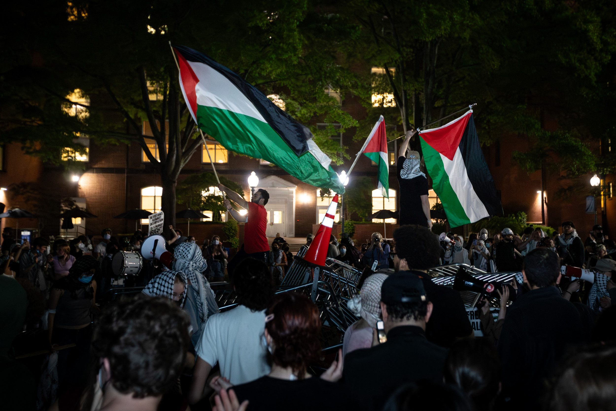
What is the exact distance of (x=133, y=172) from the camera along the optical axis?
107ft

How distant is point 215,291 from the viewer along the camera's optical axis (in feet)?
24.7

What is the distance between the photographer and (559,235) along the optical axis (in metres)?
14.0

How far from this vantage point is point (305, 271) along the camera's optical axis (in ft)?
22.9

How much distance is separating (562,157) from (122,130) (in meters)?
20.7

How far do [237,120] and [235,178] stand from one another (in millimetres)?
27467

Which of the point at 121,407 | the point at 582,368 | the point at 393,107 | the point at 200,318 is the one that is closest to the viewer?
the point at 582,368

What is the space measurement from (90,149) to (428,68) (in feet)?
80.5

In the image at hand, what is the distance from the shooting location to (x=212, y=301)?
5.08m

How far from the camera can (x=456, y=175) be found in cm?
698

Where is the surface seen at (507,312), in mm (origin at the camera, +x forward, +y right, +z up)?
(3348, 1482, -796)

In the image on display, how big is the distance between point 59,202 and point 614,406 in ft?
108

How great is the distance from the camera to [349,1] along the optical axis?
1812cm

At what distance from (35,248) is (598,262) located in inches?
451

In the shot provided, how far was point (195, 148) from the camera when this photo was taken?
17.5 meters

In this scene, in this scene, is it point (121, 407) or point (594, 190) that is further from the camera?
point (594, 190)

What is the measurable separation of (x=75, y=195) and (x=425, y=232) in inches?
1292

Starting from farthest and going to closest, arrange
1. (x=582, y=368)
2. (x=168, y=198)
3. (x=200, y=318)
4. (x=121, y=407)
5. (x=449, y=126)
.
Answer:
(x=168, y=198)
(x=449, y=126)
(x=200, y=318)
(x=121, y=407)
(x=582, y=368)

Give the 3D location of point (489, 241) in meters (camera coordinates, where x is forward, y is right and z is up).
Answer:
(17.69, 7.10, -1.43)

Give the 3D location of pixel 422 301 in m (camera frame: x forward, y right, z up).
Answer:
(2.53, 0.64, -0.54)

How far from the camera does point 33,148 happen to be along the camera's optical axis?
19781mm

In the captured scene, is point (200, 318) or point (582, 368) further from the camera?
point (200, 318)

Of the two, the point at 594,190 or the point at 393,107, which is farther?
the point at 393,107
